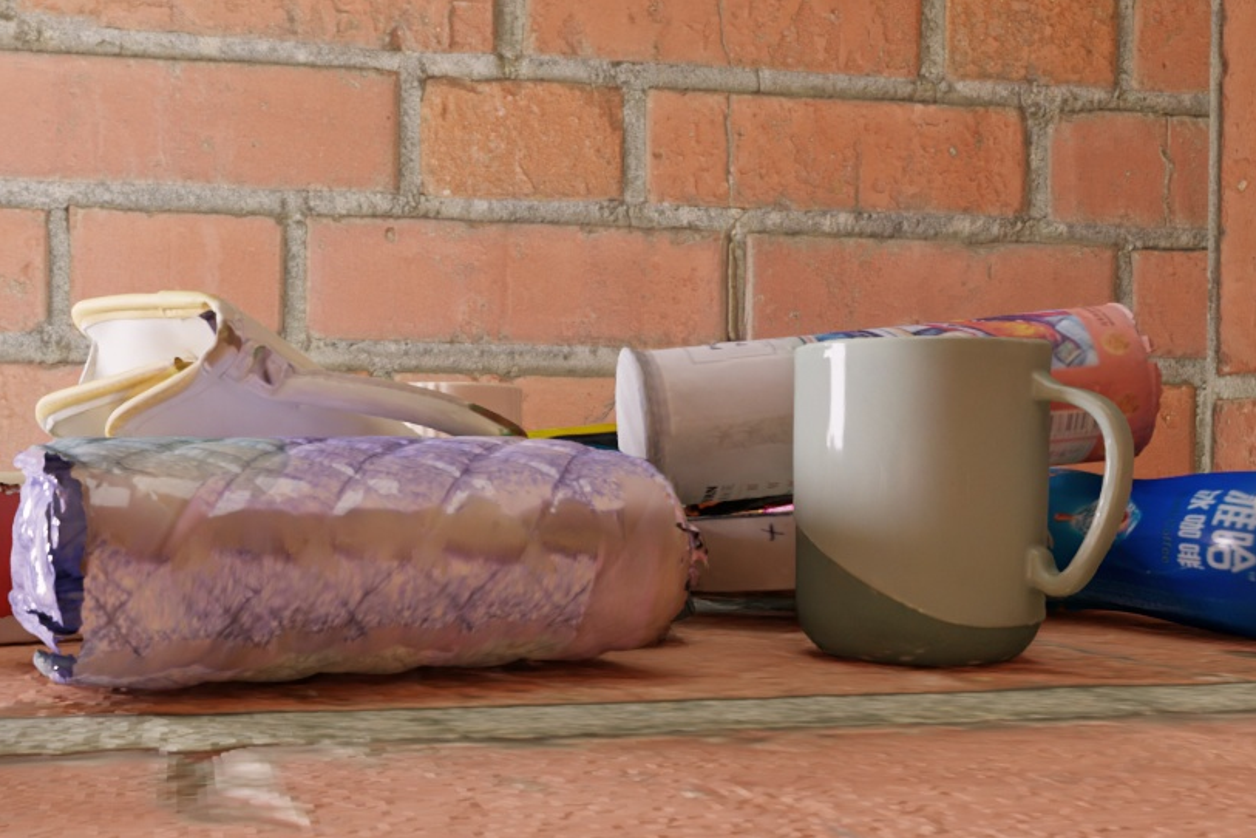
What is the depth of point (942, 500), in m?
0.435
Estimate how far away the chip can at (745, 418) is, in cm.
60.5
